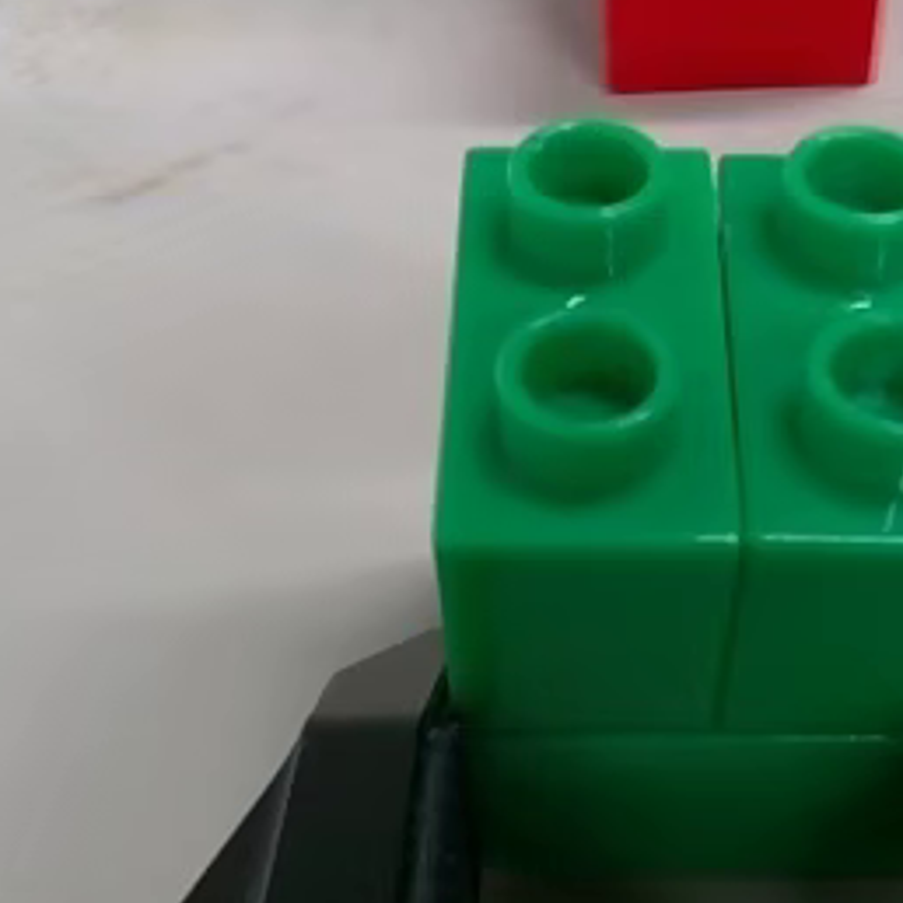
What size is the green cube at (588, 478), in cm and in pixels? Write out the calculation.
Physical size ≈ 3.9 cm
Opposite edges: (588, 124), (588, 729)
Size in pixels = 729 - 124 = 605 px
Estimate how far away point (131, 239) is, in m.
0.152
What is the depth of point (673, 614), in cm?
7.7
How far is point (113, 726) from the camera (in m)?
0.106
